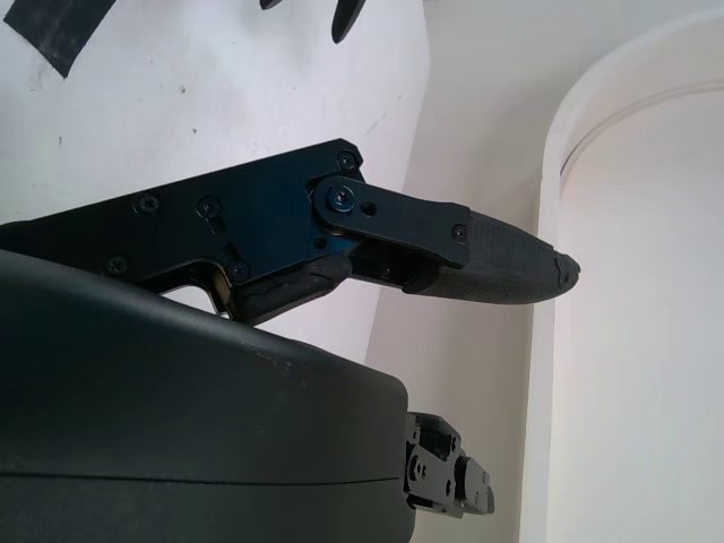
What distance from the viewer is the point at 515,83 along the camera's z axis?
899mm

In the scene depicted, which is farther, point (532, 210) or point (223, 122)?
point (532, 210)

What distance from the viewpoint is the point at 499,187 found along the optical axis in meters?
0.821

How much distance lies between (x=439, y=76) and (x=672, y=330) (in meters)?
0.654

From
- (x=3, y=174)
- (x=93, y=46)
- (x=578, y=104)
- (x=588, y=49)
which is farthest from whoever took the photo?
(x=588, y=49)

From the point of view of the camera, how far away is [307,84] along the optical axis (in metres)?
0.432

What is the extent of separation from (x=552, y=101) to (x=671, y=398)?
573 millimetres

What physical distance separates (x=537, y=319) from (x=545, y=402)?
0.110 metres

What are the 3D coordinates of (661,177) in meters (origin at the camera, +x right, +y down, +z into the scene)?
(0.491, -0.162, 0.747)

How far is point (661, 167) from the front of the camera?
75.3cm

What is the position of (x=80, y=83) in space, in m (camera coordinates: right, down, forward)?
(-0.139, -0.091, 0.211)

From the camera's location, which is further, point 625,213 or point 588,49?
point 588,49

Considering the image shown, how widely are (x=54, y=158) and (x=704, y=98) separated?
0.965m

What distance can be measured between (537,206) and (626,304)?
211mm

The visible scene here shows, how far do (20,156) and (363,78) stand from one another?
0.462 m

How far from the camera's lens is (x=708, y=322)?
63.9 cm

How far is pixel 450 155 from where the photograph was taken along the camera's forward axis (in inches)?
33.94

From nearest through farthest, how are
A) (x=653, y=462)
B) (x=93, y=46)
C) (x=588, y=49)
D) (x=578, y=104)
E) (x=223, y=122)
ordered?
(x=93, y=46) → (x=223, y=122) → (x=653, y=462) → (x=578, y=104) → (x=588, y=49)

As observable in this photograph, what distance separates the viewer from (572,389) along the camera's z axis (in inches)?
25.58

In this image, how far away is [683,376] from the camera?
0.621 m

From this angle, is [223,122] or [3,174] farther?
[223,122]

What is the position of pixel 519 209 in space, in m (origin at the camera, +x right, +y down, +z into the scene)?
(0.265, -0.113, 0.796)

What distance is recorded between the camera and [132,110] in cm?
24.1
